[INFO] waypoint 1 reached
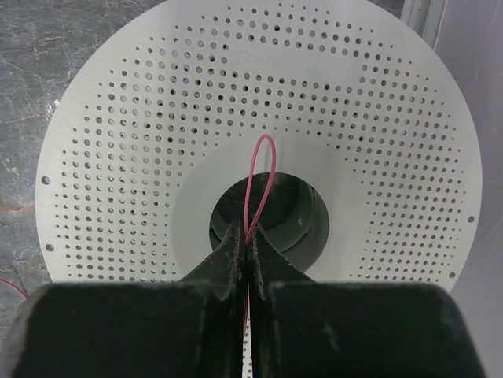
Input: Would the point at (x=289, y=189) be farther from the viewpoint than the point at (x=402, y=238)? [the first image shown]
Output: Yep
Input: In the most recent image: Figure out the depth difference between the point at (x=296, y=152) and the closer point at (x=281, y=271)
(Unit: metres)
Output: 0.047
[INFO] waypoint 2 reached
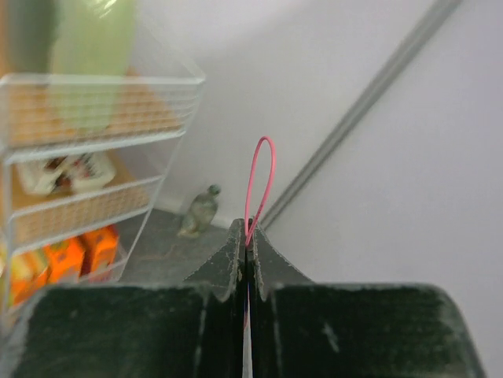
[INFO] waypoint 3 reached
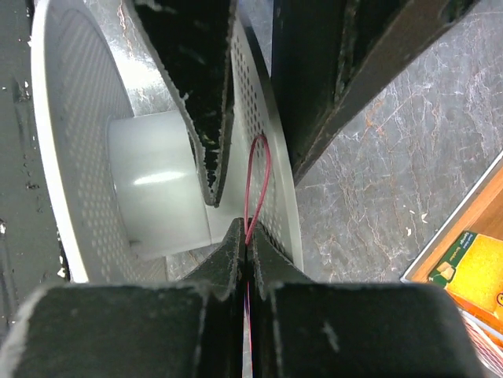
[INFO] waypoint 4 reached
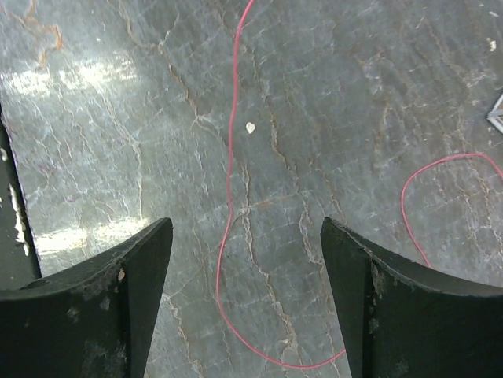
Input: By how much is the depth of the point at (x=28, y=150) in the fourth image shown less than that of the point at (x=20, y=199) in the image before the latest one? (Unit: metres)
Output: 0.062
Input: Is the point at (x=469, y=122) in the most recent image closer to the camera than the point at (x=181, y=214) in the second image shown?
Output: Yep
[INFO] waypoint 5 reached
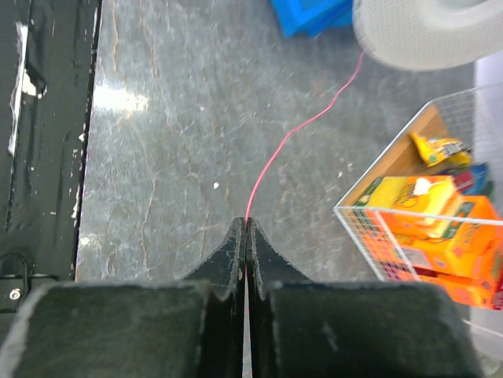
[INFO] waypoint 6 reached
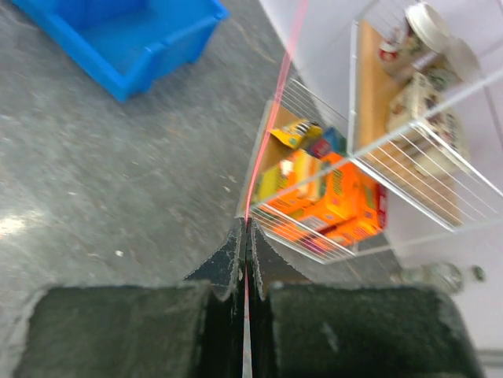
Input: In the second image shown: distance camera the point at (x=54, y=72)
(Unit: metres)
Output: 0.289
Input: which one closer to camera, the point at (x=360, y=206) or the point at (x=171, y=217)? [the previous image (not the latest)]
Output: point at (x=171, y=217)
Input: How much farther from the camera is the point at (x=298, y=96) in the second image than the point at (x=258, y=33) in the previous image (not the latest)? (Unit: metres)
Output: 0.234
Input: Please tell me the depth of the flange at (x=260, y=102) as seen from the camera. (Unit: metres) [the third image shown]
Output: 0.098
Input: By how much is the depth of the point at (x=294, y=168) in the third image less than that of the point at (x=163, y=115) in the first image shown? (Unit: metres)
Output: 0.024
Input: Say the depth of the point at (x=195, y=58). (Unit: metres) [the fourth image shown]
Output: 0.201
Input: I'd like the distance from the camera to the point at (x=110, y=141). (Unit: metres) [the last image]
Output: 0.453
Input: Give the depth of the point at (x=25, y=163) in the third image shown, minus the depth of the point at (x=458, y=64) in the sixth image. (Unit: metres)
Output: -0.165
